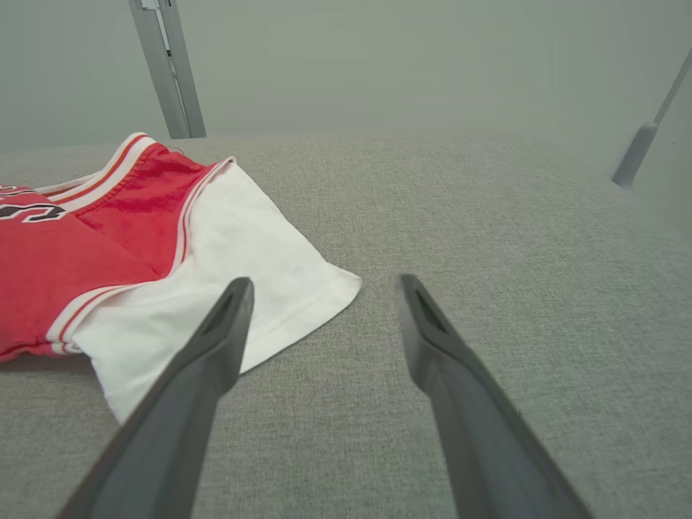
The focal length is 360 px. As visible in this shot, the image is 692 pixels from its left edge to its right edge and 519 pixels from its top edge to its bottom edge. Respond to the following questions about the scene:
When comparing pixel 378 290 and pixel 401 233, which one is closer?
pixel 378 290

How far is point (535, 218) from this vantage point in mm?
279

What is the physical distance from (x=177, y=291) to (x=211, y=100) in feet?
2.043

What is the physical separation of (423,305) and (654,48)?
0.930 m

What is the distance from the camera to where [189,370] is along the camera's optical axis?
0.071 metres

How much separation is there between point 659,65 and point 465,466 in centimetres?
98.1

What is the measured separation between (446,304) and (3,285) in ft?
0.750

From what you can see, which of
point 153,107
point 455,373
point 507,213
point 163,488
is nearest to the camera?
point 163,488

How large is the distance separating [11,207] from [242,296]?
0.645ft

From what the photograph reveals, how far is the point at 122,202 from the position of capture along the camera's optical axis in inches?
9.01

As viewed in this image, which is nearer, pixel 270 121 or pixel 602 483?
pixel 602 483

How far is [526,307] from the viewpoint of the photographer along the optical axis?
212 millimetres

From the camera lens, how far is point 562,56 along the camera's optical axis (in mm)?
698

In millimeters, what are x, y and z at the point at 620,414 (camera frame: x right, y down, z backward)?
(124, 71, -170)

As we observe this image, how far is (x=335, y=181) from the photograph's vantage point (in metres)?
0.307

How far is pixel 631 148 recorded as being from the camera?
0.843 meters

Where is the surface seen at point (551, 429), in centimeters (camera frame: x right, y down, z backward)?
(9.0, 7.5, -16.3)

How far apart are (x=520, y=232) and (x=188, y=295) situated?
224 mm

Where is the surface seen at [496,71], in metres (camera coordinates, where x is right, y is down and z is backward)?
(0.286, -0.360, -0.703)

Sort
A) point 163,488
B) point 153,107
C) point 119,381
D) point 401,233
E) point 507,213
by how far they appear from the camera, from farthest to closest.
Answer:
point 153,107 → point 507,213 → point 401,233 → point 119,381 → point 163,488

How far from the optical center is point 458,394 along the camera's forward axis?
0.237ft

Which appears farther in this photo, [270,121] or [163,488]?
[270,121]

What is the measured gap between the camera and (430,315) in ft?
0.301
